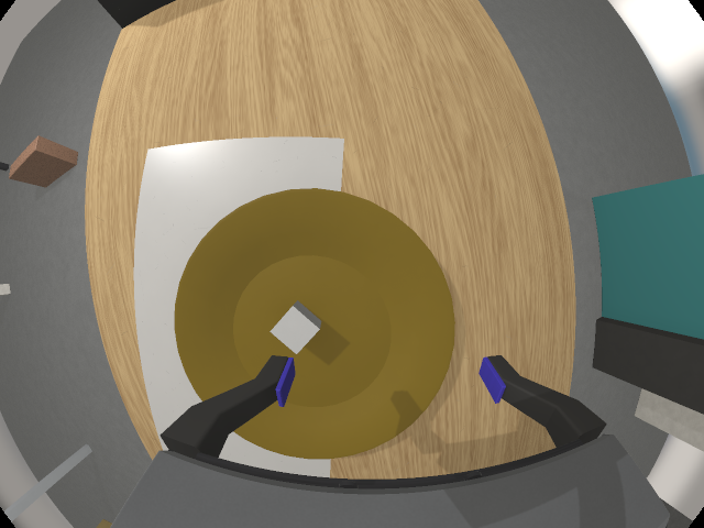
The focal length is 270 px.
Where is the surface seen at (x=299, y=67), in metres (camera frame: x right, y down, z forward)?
(-0.051, -0.192, 0.207)

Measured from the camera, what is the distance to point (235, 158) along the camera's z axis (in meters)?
0.21

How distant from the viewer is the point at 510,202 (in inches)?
8.79

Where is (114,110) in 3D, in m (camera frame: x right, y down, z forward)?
(-0.289, -0.187, 0.192)

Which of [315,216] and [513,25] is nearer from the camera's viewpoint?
[315,216]

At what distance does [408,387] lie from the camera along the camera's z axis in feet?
0.68

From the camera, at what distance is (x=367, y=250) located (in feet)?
0.67

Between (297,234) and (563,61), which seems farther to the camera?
(563,61)

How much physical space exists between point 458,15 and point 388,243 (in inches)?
12.73

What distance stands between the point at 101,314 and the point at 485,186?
0.42 metres

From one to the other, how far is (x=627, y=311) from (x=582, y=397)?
22.54 inches

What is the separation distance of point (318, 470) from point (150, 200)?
0.32 meters

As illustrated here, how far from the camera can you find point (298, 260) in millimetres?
208

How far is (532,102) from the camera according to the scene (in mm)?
224

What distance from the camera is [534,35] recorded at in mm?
927

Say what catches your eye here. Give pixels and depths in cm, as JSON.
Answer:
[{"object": "block", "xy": [297, 327], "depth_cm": 18.4}, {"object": "plate", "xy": [354, 301], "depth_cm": 21.1}]

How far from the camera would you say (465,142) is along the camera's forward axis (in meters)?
0.22

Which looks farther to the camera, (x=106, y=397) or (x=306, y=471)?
(x=106, y=397)
